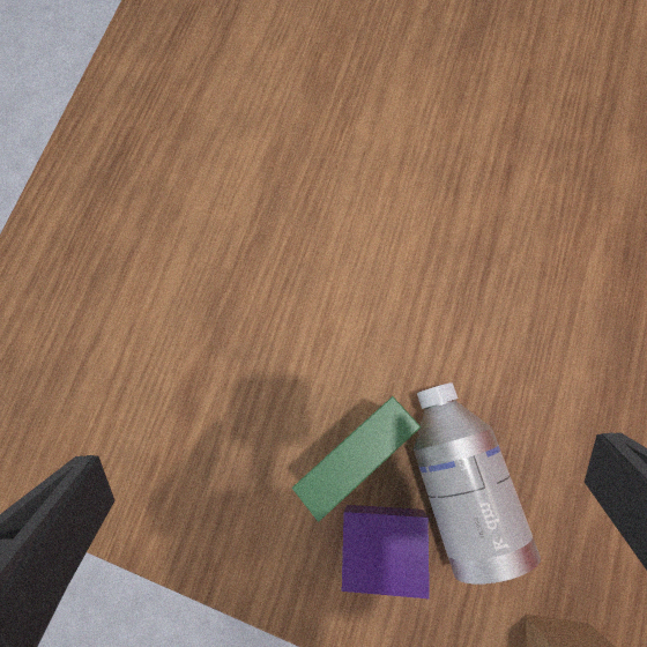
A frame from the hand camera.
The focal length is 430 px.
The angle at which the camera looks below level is 74 deg.
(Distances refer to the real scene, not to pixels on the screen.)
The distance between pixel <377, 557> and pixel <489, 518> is 89 mm.
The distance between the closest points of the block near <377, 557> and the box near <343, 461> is 12 mm.
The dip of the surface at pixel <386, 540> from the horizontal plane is 0 deg.
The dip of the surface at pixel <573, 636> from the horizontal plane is 90 deg.
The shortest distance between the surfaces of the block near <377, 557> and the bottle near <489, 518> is 6 mm.
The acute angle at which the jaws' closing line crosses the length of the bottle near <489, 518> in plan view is 77 deg.
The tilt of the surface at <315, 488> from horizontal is 0 deg.
